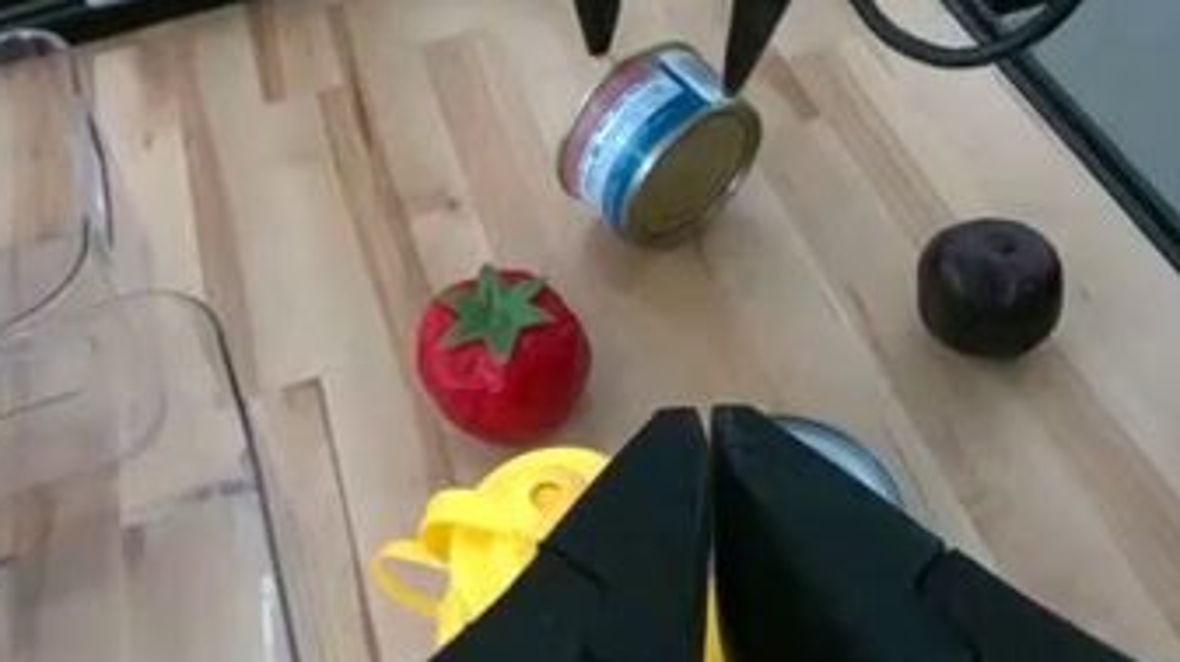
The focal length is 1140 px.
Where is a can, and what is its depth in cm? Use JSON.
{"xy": [660, 145], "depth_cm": 46.0}
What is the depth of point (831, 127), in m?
0.559
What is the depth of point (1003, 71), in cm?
57.7
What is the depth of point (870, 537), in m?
0.077
